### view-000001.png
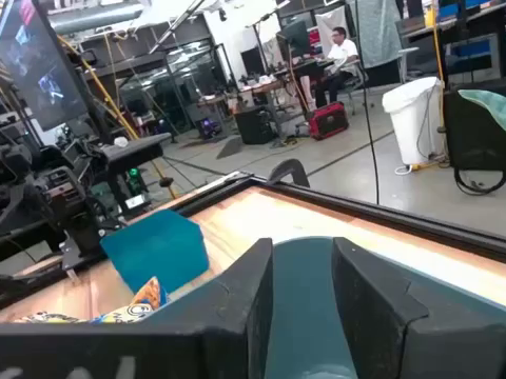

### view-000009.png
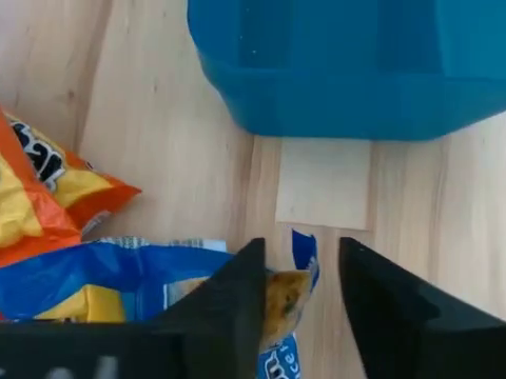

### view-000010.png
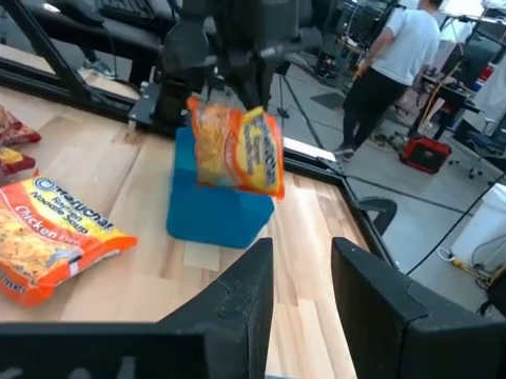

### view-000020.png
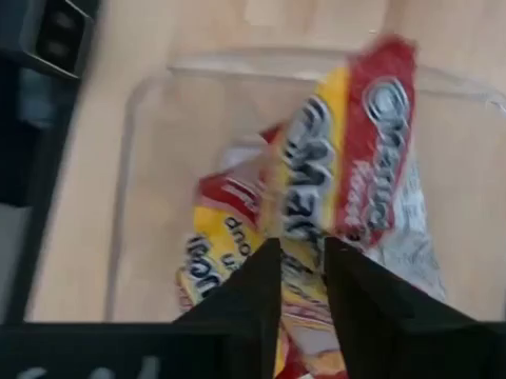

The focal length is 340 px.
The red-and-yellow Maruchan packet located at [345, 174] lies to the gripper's right.
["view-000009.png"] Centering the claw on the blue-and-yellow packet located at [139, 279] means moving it 5.4 centimetres to the left and 1.0 centimetres down.
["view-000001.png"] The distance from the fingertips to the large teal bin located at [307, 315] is 18.2 centimetres.
